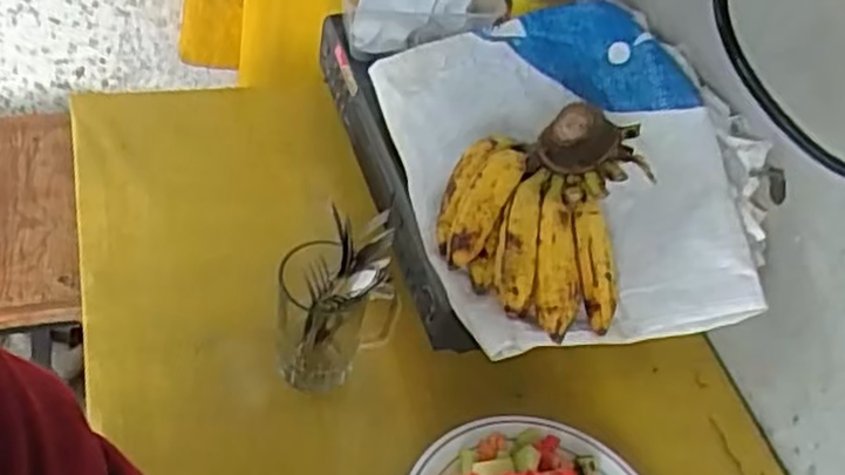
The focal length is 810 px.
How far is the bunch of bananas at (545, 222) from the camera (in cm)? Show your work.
Endpoints: (583, 102), (522, 320)
True size: about 18.8 cm
Size in the image = sqrt((583 - 522)^2 + (320 - 102)^2) = 226 px
Depth = focal length * true size / size in the image = 810 * 18.8 / 226 = 67.4 cm
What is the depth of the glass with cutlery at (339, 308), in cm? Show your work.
Endpoints: (334, 204), (334, 385)
True size: about 15.4 cm
Size in the image = 385 - 204 = 181 px
Depth = focal length * true size / size in the image = 810 * 15.4 / 181 = 68.9 cm
